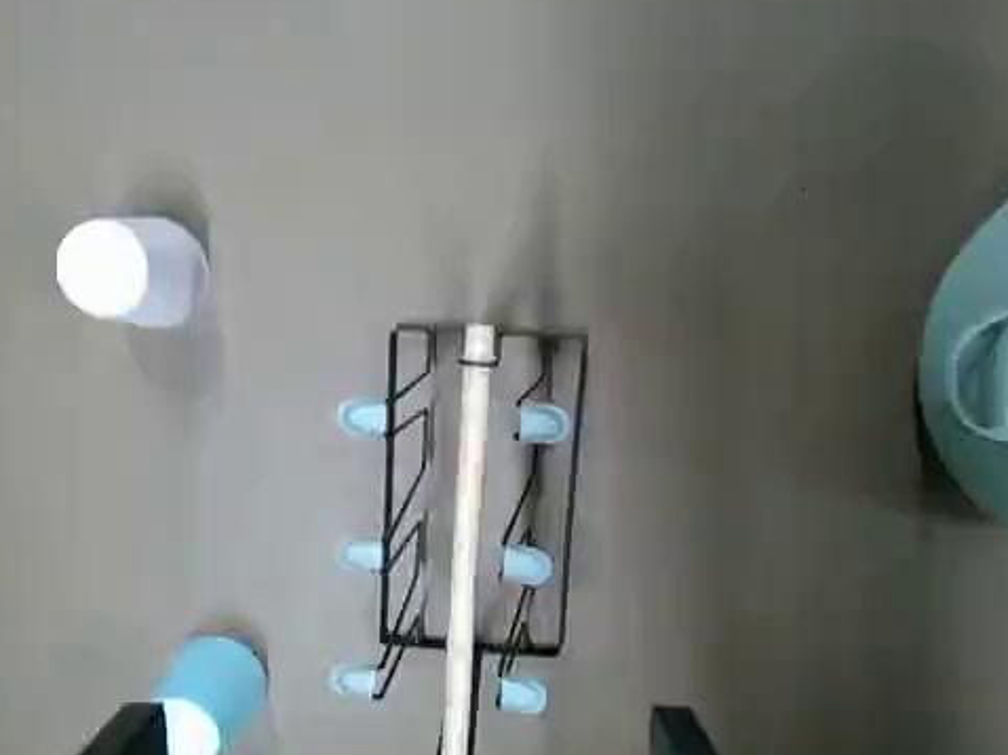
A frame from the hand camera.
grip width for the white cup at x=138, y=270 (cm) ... 6
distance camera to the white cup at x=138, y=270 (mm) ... 484
